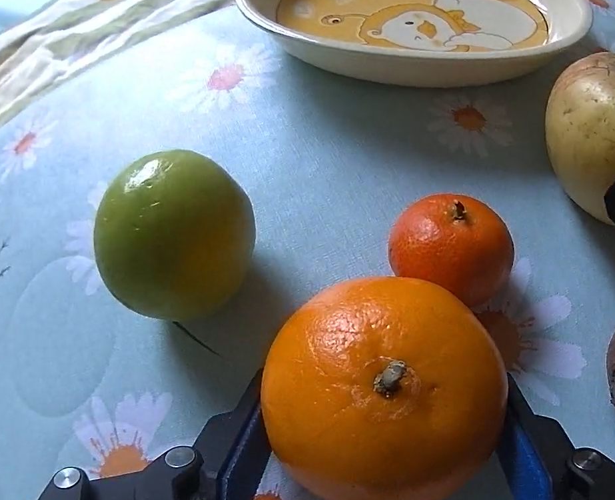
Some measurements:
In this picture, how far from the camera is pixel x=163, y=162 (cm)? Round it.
About 11 cm.
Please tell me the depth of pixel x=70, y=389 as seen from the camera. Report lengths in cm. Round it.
About 13 cm.
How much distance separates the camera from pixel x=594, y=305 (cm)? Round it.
About 12 cm.
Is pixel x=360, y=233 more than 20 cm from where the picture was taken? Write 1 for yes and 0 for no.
0
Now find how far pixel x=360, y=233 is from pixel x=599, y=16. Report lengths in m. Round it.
About 0.26 m.
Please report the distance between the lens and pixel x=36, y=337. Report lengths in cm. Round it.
About 15 cm.
